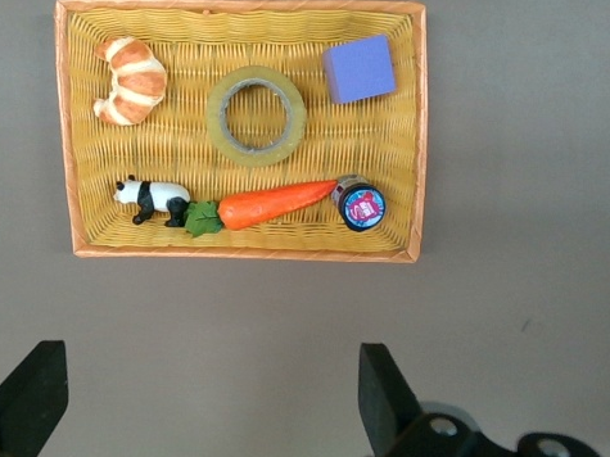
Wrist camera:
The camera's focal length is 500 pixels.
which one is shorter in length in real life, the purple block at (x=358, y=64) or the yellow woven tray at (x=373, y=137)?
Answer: the purple block
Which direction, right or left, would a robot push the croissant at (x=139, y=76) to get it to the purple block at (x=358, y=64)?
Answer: right
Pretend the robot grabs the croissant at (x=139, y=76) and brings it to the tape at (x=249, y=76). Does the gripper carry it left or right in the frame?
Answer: right
